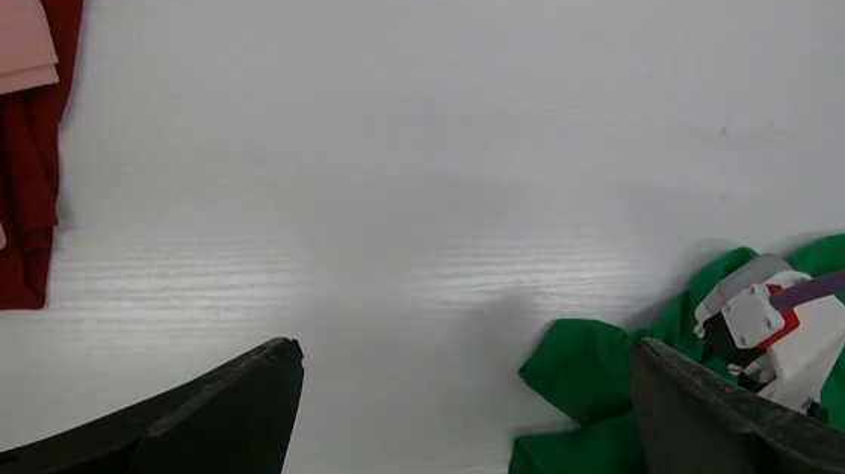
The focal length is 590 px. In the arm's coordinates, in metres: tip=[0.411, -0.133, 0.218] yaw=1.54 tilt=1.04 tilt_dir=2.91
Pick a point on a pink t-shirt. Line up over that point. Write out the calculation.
Pink t-shirt: pixel (27, 56)
Where the gripper would land: (365, 347)
Gap right in the image ~ -0.163 m
Gap up in the image ~ 0.134 m
Image right, in the arm's axes = (cos(yaw), sin(yaw)) = (cos(1.54), sin(1.54)) = (0.031, 1.000)
Image up, in the arm's axes = (-sin(yaw), cos(yaw)) = (-1.000, 0.031)
Move = gap right * image right + gap up * image up = -0.163 * (0.031, 1.000) + 0.134 * (-1.000, 0.031) = (-0.139, -0.159) m
New position = tip + move = (0.411, -0.133) + (-0.139, -0.159) = (0.272, -0.292) m
Length of the move = sqrt((-0.139)**2 + (-0.159)**2) = 0.211 m
Lined up before moving (within 0.02 m)? 0.211 >= 0.02, so no
